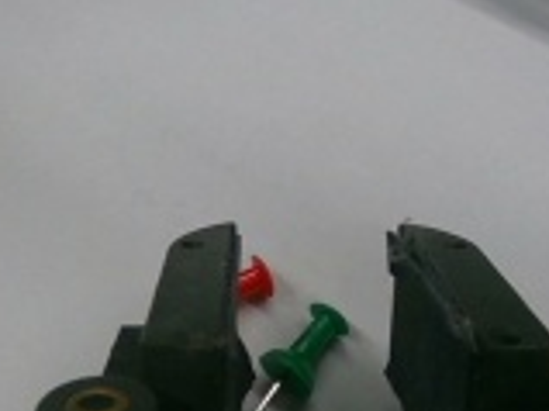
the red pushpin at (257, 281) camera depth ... 11.8 centimeters.
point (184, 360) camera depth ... 6.9 centimeters.
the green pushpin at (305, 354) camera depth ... 11.1 centimeters.
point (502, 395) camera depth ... 6.9 centimeters.
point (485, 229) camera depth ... 12.7 centimeters.
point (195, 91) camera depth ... 14.8 centimeters.
